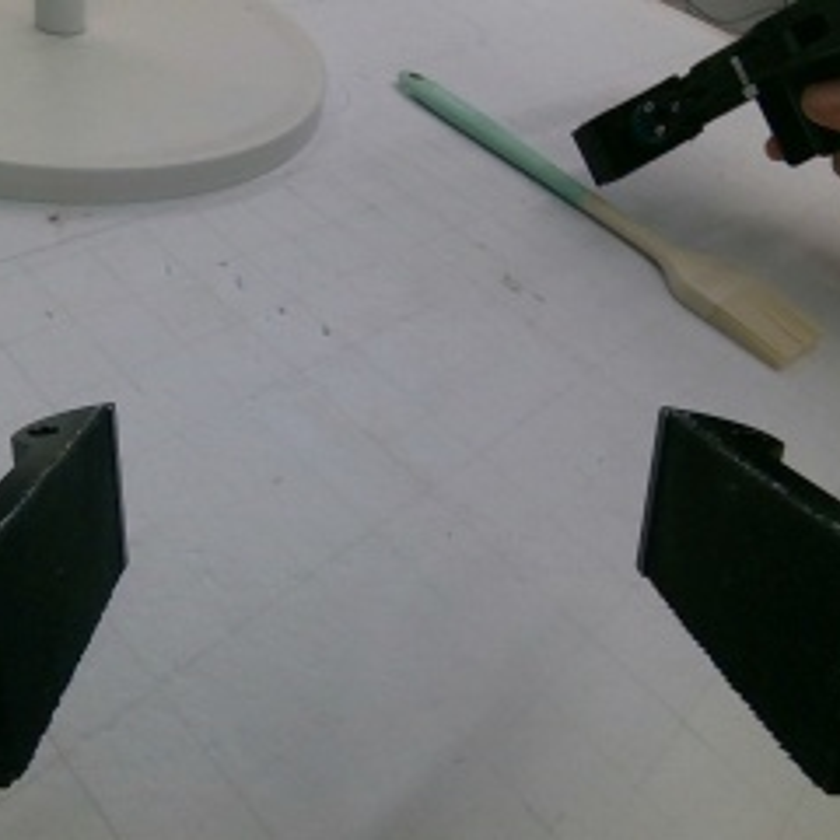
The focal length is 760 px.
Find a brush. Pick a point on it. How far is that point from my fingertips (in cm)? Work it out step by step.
Where the fingertips would meet: at (376, 470), depth ≈ 11.4 cm
Brush: at (729, 299), depth ≈ 26.7 cm
Forward = object depth - fingertip depth = 26.7 - 11.4 = 15.3 cm
Right of the fingertips ≈ 13.8 cm
Down from the fingertips ≈ -5.0 cm
Distance = sqrt(forward^2 + right^2 + down^2) = sqrt(15.3^2 + 13.8^2 + (-5.0)^2) = 21.2 cm
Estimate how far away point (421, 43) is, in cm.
38.8
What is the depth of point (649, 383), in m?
0.23
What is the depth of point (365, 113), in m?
0.32
